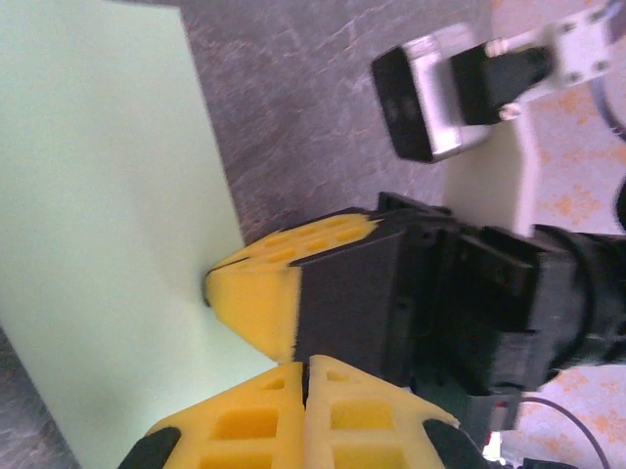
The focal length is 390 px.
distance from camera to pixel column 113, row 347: 4.5 in
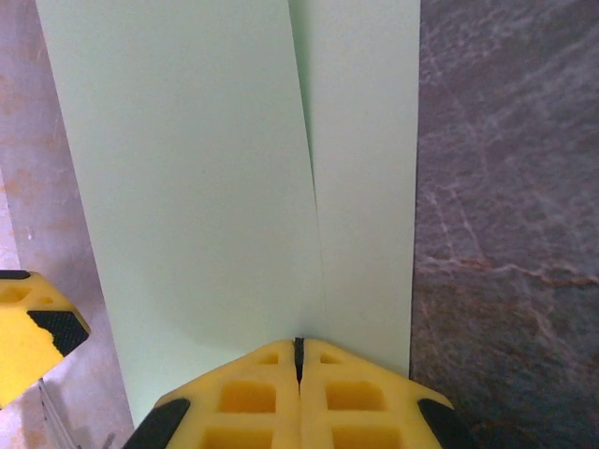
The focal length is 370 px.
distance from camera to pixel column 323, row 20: 2.9 in
